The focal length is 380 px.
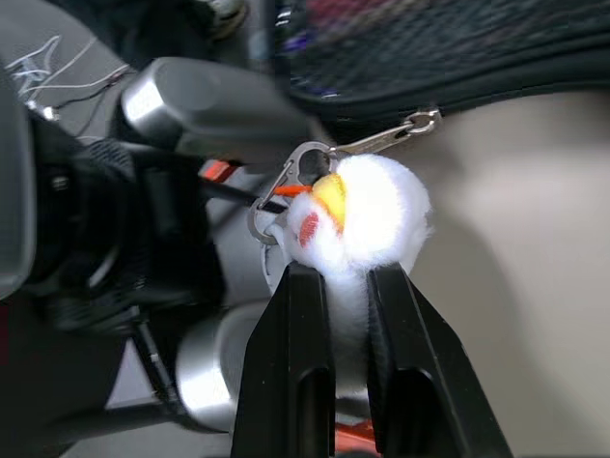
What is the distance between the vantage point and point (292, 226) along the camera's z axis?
8.5cm

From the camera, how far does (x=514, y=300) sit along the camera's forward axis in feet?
0.411

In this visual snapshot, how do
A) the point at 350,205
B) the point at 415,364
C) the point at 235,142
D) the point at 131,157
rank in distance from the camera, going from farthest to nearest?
the point at 235,142, the point at 131,157, the point at 350,205, the point at 415,364

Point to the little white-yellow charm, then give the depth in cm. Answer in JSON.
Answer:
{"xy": [359, 214], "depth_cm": 8.0}

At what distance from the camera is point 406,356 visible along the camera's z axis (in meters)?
0.062

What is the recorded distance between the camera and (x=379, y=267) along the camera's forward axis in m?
0.078

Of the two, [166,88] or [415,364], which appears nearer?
[415,364]

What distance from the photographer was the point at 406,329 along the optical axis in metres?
0.066

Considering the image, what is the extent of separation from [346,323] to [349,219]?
0.021 metres

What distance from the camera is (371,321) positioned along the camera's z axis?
0.247ft

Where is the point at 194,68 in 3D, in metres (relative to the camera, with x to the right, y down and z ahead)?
(-0.099, -0.144, 0.337)

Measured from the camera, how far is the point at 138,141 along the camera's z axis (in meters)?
0.328

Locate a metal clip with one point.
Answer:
(383, 141)

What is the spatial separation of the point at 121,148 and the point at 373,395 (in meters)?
0.251

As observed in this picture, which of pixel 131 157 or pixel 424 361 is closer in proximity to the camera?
pixel 424 361

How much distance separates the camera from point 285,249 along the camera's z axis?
3.36 inches

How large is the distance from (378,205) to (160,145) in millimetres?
296

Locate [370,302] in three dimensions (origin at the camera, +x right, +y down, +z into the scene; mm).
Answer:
(13, 15, 75)

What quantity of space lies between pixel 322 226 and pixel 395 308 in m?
0.023
